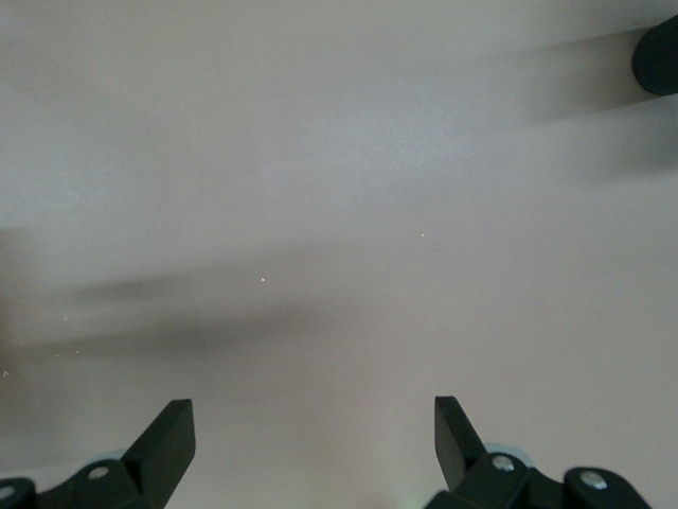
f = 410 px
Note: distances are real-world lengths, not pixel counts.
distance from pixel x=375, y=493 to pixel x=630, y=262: 21.4 in
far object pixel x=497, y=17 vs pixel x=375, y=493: pixel x=375, y=493
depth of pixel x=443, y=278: 24.3 in
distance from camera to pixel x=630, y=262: 24.1 in
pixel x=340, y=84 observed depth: 22.6 in
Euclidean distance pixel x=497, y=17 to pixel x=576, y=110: 6.8 in
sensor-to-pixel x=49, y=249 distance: 24.0 in
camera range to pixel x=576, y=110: 22.8 in
